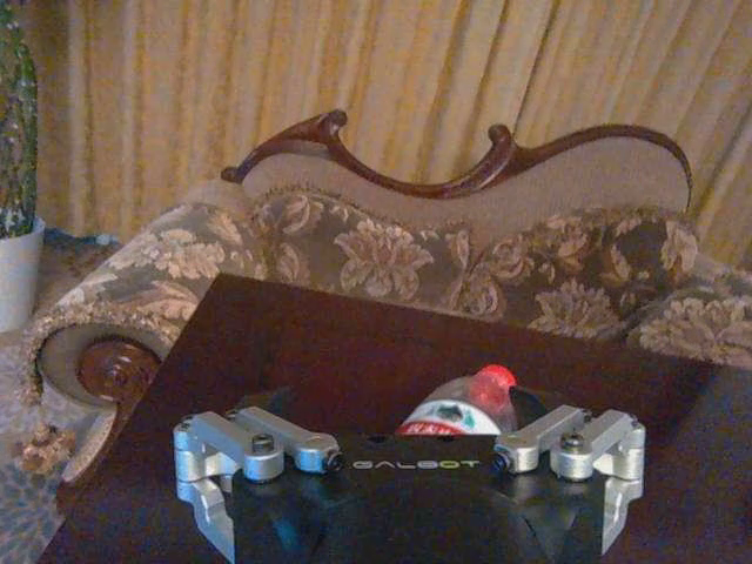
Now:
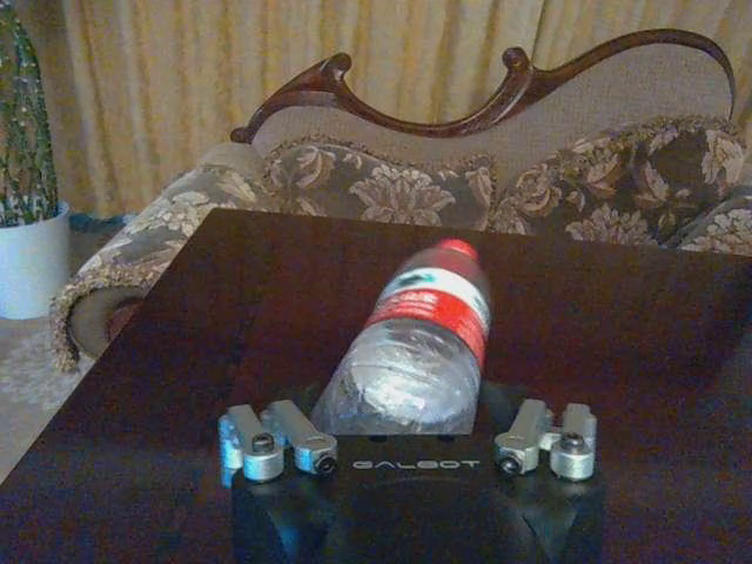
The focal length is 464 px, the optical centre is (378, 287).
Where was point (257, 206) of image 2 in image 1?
[243, 250]
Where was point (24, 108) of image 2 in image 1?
[15, 125]
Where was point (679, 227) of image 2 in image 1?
[639, 306]
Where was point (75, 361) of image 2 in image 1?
[39, 393]
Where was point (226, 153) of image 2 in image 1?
[215, 191]
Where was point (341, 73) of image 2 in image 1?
[336, 128]
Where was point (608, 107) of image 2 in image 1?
[580, 188]
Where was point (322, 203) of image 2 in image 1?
[306, 251]
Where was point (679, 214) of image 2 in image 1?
[639, 295]
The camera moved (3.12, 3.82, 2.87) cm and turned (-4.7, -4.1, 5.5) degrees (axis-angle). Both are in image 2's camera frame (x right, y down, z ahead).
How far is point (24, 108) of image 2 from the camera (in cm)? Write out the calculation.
Match in image 1: (15, 125)
Lens distortion: small
Corrected for the turn = (15, 125) rotated by (4.7, 4.1, -5.5) degrees = (42, 125)
Parallax in x = 42 − 24 = 18 px
Pixels from centre = 42 − 378 = -336 px
Depth = (focal length × move right − pixels from centre × move ahead) ÷ parallax = (464 × 3.12 − (-336) × 2.87) ÷ 18 = (1447.68 − (-964.32)) ÷ 18 = 2412 ÷ 18 = 134.0 cm
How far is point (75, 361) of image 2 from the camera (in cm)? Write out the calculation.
Match in image 1: (39, 393)
Lens distortion: small
Corrected for the turn = (39, 393) rotated by (4.7, 4.1, -5.5) degrees = (102, 378)
Parallax in x = 102 − 75 = 27 px
Pixels from centre = 102 − 378 = -276 px
Depth = (focal length × move right − pixels from centre × move ahead) ÷ parallax = (464 × 3.12 − (-276) × 2.87) ÷ 27 = (1447.68 − (-792.12)) ÷ 27 = 2239.8 ÷ 27 = 83.0 cm
